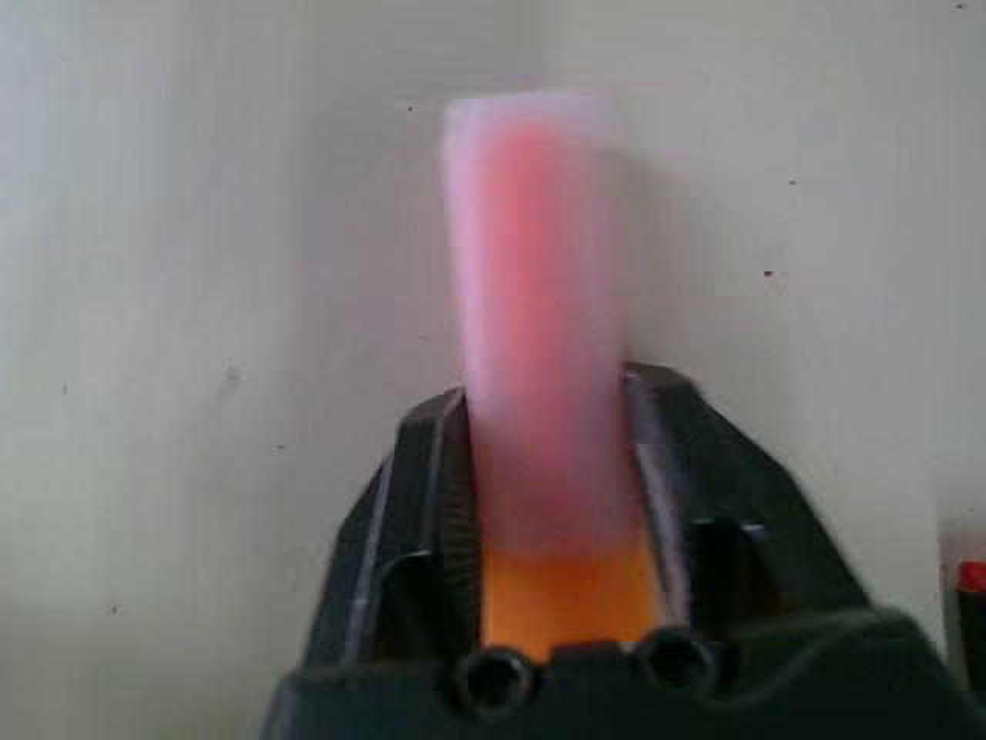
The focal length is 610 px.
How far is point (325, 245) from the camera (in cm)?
10.7
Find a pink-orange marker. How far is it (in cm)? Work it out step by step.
Position in the image: (570, 574)
Edges: (468, 381), (621, 369)
Size in the image = √((621 − 468)² + (381 − 369)²) = 153 px
Physical size ≈ 2.4 cm
Distance = focal length × physical size ÷ size in the image = 610 × 2.4 ÷ 153 = 9.6 cm
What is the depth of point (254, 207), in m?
0.110
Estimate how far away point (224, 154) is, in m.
0.111
